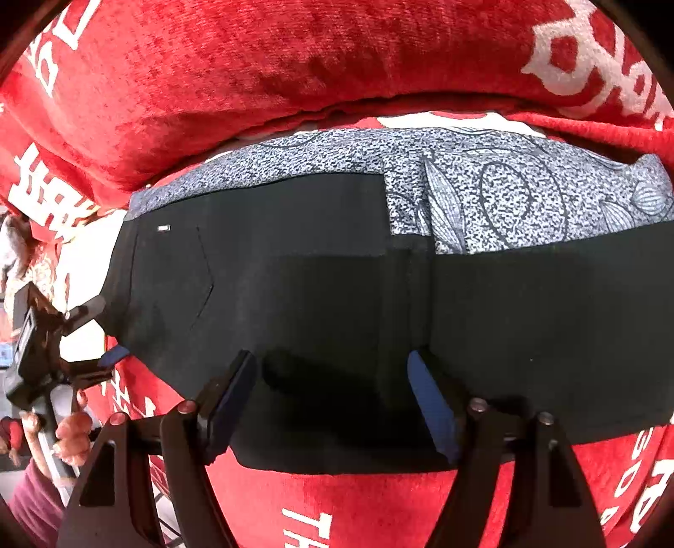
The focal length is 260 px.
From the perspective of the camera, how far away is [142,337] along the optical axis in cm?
18.4

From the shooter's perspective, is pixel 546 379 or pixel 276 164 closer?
pixel 546 379

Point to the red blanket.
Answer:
[379,506]

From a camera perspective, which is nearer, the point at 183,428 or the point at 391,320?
the point at 183,428

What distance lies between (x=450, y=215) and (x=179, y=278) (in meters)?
0.19

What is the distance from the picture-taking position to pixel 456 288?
11.5 centimetres

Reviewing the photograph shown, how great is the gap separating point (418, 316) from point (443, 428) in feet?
0.19

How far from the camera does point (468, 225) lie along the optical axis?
11.5 cm

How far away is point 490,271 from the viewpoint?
11.0 centimetres

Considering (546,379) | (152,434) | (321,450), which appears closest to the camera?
(152,434)

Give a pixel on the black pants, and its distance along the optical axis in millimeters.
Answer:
(337,303), 133 millimeters

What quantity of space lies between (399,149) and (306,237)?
0.249 ft

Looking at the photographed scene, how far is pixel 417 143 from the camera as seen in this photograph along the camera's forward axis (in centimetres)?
12.9

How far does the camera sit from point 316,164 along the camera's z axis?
15.0 cm

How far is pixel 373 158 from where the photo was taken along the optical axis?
0.450ft

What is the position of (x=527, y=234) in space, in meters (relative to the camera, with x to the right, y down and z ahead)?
(0.101, -0.027, 0.104)

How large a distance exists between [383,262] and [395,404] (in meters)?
0.07

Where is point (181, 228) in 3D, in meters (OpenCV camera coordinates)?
(-0.129, -0.051, 0.192)

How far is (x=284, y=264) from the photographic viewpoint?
0.15 m
